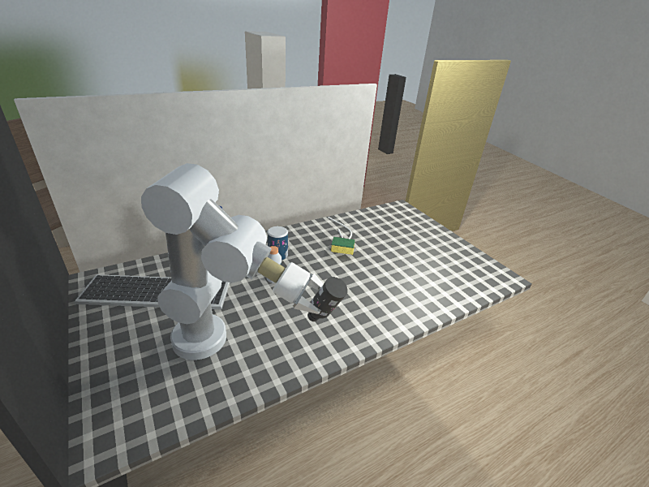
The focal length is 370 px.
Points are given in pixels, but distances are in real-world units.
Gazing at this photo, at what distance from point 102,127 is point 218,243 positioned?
3.054 ft

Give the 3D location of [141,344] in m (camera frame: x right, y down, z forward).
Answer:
(-0.496, 0.274, 0.994)

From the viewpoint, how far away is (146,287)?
1158mm

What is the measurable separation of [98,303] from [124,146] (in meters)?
0.643

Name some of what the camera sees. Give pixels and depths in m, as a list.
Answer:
- sponge (342, 245): 1.395 m
- bottle (328, 298): 0.798 m
- can (278, 240): 1.294 m

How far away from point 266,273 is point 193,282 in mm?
180

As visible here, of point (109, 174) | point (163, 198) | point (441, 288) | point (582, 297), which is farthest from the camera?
point (582, 297)

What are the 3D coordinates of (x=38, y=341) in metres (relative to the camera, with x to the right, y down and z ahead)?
(-0.584, 0.200, 0.749)

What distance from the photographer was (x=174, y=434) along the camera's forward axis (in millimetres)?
798

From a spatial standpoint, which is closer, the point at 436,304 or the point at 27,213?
the point at 27,213

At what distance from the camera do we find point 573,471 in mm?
1421

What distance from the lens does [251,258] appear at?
803 mm

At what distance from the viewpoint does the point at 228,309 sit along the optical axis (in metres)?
1.125

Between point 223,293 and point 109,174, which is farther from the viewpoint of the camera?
point 109,174

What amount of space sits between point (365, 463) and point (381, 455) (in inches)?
2.84

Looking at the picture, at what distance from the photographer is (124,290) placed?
1140mm

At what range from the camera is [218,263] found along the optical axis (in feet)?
2.621

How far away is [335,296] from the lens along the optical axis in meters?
0.789
